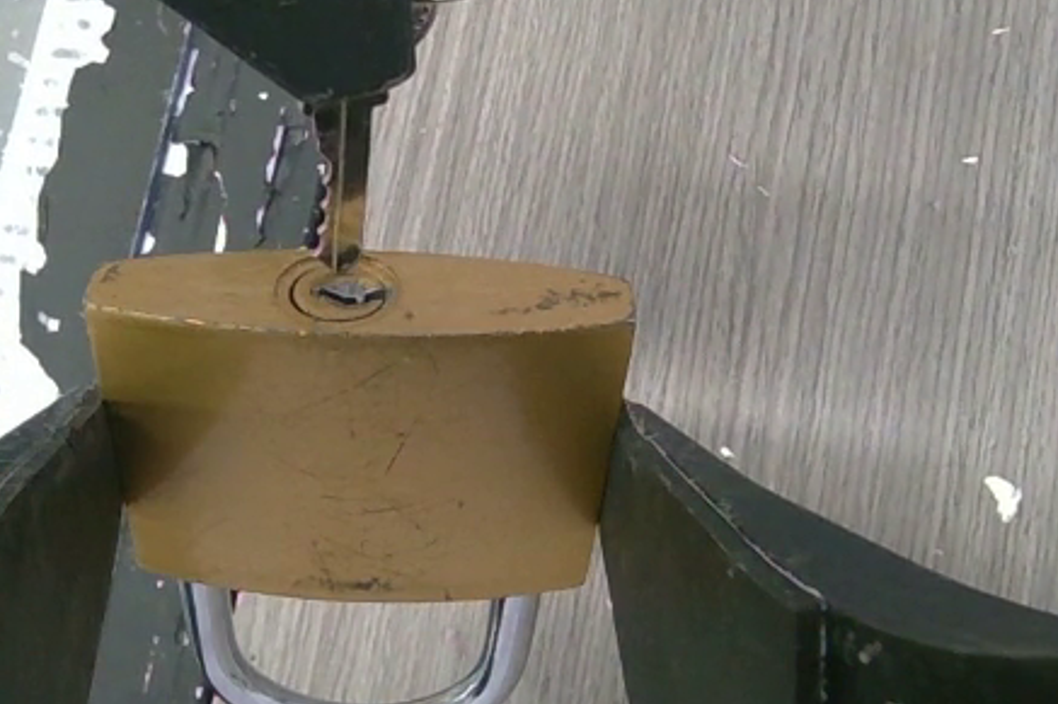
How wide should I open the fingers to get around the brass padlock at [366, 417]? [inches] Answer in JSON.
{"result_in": 2.6}
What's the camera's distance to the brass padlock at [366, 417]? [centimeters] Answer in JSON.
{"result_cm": 12.9}
